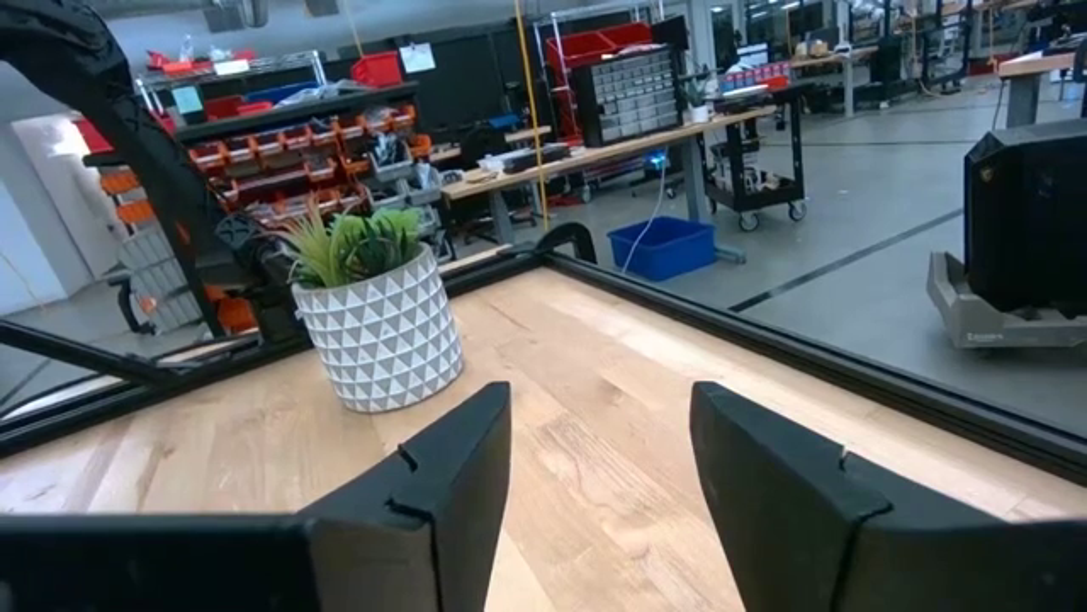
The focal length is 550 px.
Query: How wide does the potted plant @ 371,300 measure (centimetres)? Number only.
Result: 12
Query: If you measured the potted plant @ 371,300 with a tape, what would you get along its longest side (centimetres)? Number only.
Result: 18
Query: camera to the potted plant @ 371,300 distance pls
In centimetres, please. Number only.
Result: 46
